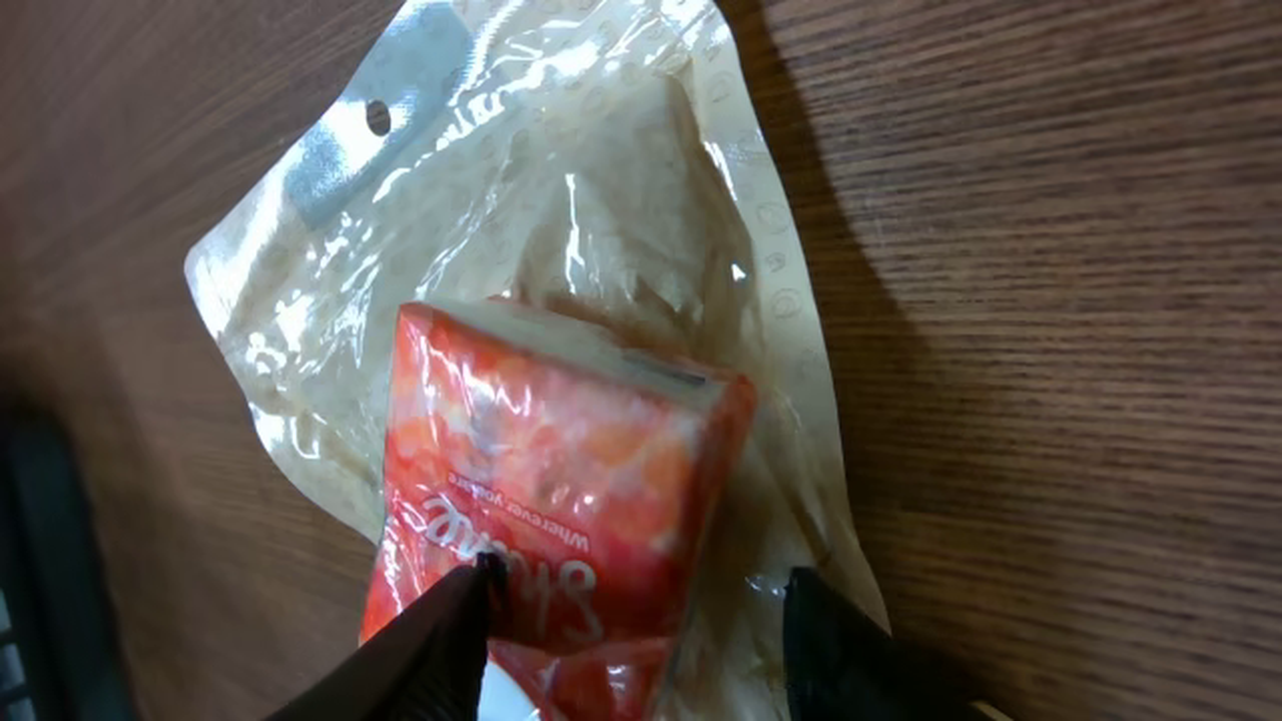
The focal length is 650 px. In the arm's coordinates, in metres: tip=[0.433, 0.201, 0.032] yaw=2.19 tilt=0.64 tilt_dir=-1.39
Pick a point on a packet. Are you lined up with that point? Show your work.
Packet: at (567, 437)
Where the gripper would land if it went straight down: (633, 596)
Error right in the image ≈ -0.009 m
Error up in the image ≈ 0.024 m
Image right, in the arm's axes = (cos(yaw), sin(yaw)) = (cos(2.19), sin(2.19)) = (-0.580, 0.814)
Image up, in the arm's axes = (-sin(yaw), cos(yaw)) = (-0.814, -0.580)
Move = error right × image right + error up × image up = -0.009 × (-0.580, 0.814) + 0.024 × (-0.814, -0.580) = (-0.014, -0.021) m
New position = tip + move = (0.433, 0.201) + (-0.014, -0.021) = (0.419, 0.180) m
Length of the move = √((-0.014)² + (-0.021)²) = 0.025 m
Lined up (within 0.02 m)? 0.025 ≥ 0.02, so no
